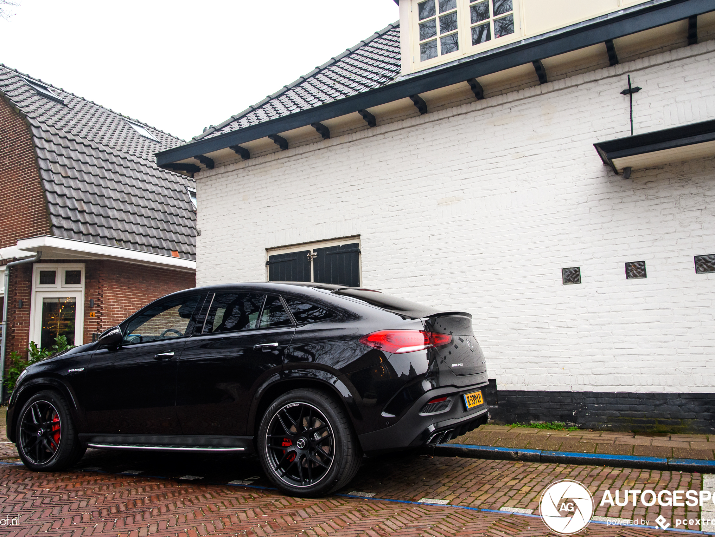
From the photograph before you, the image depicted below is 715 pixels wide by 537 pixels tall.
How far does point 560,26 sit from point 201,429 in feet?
21.0

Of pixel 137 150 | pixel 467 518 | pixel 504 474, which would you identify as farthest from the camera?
pixel 137 150

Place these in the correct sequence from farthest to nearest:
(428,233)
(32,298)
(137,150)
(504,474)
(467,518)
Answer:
(137,150)
(32,298)
(428,233)
(504,474)
(467,518)

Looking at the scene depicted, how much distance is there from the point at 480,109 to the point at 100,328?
28.8 ft

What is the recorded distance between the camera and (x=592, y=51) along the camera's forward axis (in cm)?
634

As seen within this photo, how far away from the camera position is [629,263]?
6055 mm

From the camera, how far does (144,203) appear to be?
12900mm

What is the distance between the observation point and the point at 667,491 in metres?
3.92

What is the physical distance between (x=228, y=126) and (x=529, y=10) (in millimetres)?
5335

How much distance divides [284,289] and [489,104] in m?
4.22

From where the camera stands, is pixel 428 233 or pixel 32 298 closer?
pixel 428 233

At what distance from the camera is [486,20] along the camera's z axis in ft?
24.7

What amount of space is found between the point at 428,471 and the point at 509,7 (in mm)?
6087

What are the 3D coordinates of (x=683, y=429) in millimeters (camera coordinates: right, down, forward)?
(3276, 1617, 5604)

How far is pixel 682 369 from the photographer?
5.70 meters

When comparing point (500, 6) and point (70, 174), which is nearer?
point (500, 6)

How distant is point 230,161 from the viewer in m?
9.37

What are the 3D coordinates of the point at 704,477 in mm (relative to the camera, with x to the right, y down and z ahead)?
(2653, 1595, 4266)

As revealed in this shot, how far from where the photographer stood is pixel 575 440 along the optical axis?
5.34 meters

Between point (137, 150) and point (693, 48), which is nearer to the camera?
point (693, 48)

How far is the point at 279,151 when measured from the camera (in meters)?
8.81

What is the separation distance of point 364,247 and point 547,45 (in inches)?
134

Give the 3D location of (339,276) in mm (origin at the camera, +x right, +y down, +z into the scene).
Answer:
(-263, 116, 7957)
